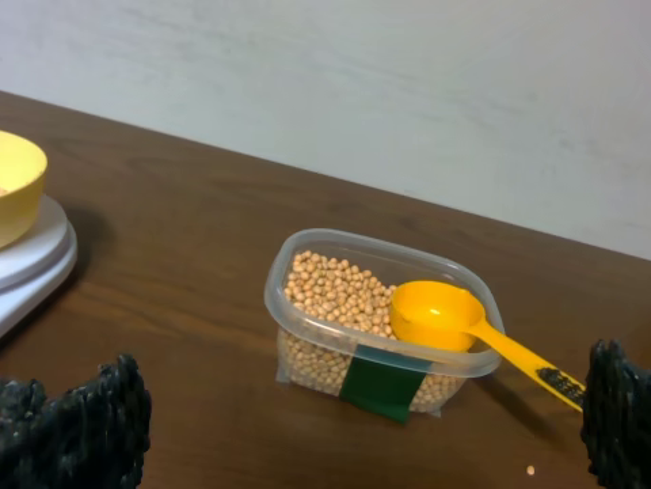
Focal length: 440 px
Question: Camera distance of point (574, 102)? Roughly is fine.
Answer: about 0.54 m

Question: Depth check: is point (616, 276) in front of point (132, 185) from the camera's point of view? Answer yes or no.
Answer: no

Question: Depth of point (158, 357) from the viewer? Roughly is fine.
Answer: about 0.30 m

Question: what's the real distance point (616, 276) to point (300, 431)
Roughly is fine.
Answer: about 0.51 m

Question: How far into the scene is point (139, 340), counting from the camera? Roughly is fine.
Answer: about 0.31 m

Question: Tell me if point (300, 431) is nearer to the camera than 0.2 m. Answer yes or no.
Answer: no

Question: Give me the range from the camera to point (67, 366). Roughly is fine.
Answer: about 0.28 m

Question: Can you estimate how far point (67, 366) is from point (139, 340)? Roughly is fine.
Answer: about 0.04 m

